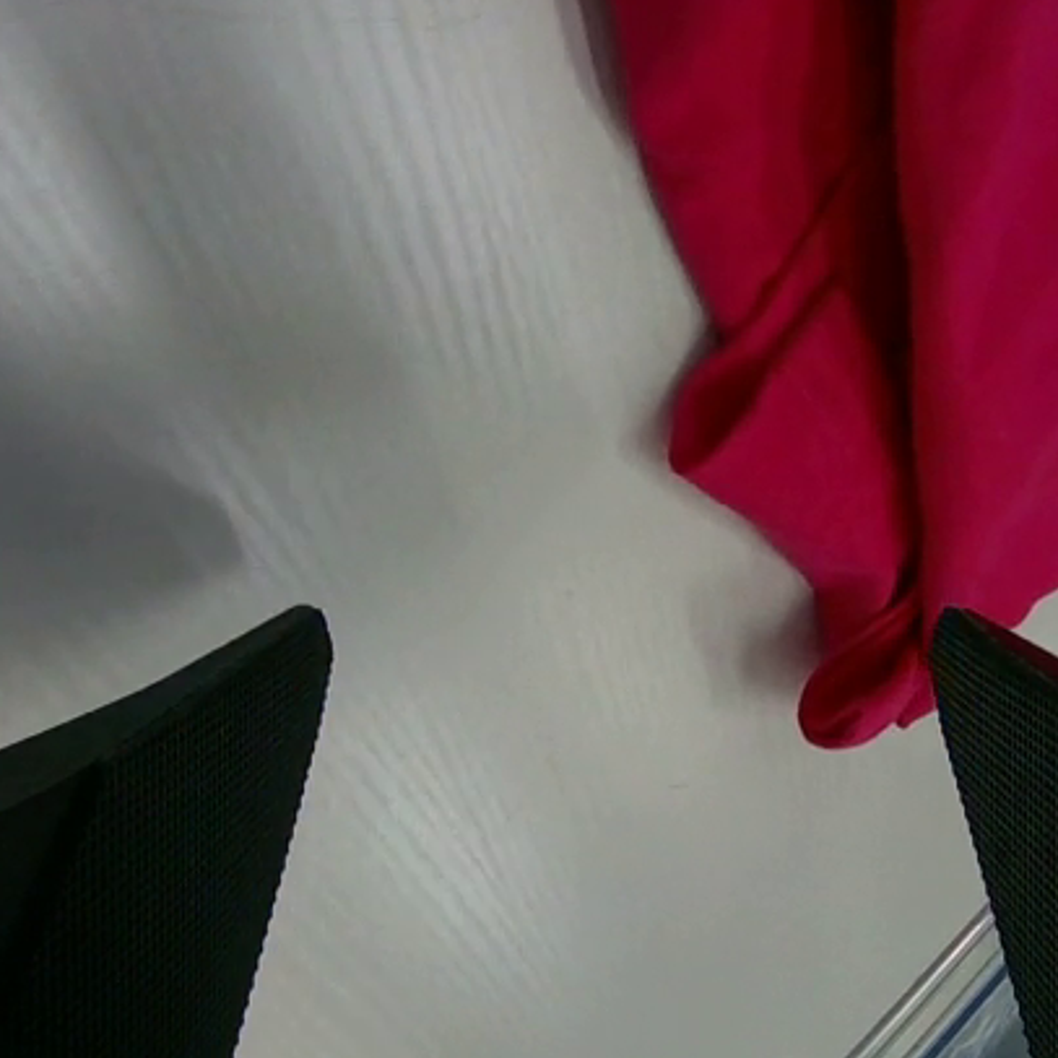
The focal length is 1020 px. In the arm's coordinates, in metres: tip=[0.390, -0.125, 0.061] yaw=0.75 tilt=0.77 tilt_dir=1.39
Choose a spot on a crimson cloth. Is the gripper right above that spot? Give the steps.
Crimson cloth: at (1030, 167)
Where the gripper would land: (461, 520)
Gap right in the image ≈ 0.099 m
Gap up in the image ≈ 0.058 m
Image right, in the arm's axes = (cos(yaw), sin(yaw)) = (cos(0.75), sin(0.75)) = (0.732, 0.682)
Image up, in the arm's axes = (-sin(yaw), cos(yaw)) = (-0.682, 0.732)
Move = gap right × image right + gap up × image up = 0.099 × (0.732, 0.682) + 0.058 × (-0.682, 0.732) = (0.033, 0.110) m
Target = tip + move = (0.390, -0.125) + (0.033, 0.110) = (0.423, -0.015) m
Distance to move = √(0.033² + 0.110²) = 0.115 m
Lined up (within 0.02 m)? 0.115 ≥ 0.02, so no
